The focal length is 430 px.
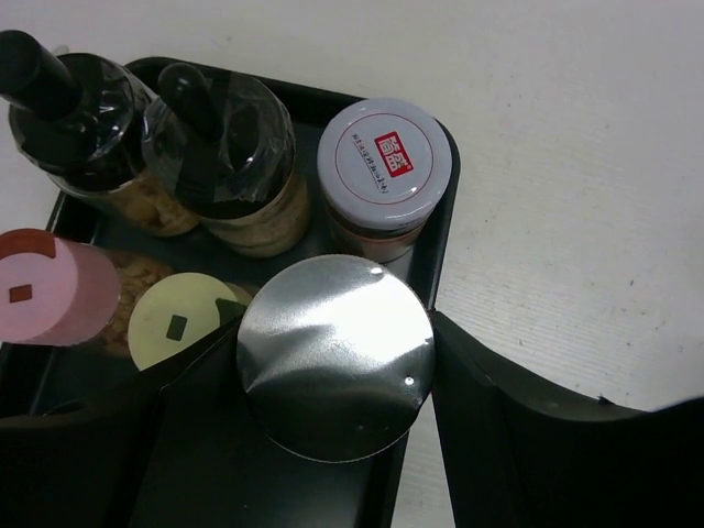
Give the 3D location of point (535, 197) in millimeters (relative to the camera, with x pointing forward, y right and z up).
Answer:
(293, 123, 48)

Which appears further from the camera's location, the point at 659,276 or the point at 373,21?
the point at 373,21

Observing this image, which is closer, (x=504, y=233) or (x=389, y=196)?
(x=389, y=196)

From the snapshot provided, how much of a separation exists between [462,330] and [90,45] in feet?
1.119

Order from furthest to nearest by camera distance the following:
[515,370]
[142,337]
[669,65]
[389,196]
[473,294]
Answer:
[669,65]
[473,294]
[389,196]
[142,337]
[515,370]

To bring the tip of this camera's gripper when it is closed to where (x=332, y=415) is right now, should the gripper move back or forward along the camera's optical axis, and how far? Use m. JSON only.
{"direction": "back", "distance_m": 0.036}

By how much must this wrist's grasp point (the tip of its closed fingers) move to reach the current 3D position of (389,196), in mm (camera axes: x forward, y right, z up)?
(42, 21, 51)

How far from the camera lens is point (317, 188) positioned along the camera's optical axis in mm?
291

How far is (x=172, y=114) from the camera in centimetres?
18.2

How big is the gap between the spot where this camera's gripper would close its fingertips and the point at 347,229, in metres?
0.078

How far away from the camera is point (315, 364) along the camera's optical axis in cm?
11.3

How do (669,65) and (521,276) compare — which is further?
(669,65)

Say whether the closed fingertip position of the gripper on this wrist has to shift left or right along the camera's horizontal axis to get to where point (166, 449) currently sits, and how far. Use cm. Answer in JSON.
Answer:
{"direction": "left", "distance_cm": 3.1}

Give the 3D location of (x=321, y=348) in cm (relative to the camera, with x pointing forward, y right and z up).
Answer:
(11.4, -0.8, -2.1)

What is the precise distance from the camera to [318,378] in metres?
0.113

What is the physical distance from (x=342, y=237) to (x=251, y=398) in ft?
0.443

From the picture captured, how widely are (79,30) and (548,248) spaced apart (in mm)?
367

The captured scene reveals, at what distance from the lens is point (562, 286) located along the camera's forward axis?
0.923 ft

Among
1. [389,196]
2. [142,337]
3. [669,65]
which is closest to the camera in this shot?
[142,337]

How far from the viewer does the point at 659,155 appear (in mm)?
299

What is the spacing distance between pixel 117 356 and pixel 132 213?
9.6cm

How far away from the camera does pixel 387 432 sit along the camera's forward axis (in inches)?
4.50

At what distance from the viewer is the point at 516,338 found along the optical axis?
275mm

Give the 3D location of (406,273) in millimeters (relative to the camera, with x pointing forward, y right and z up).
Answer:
(282, 34, -4)

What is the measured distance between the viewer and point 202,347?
0.111 metres

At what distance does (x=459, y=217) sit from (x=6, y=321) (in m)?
0.247

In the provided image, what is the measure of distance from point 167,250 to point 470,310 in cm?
20.1
